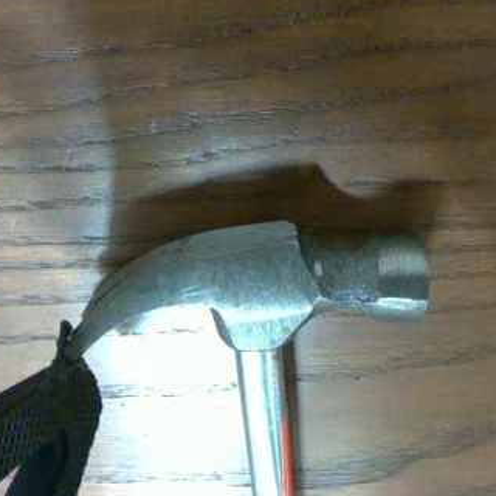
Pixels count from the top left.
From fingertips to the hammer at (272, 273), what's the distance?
The distance separating the hammer at (272, 273) from the fingertips is 27 millimetres.
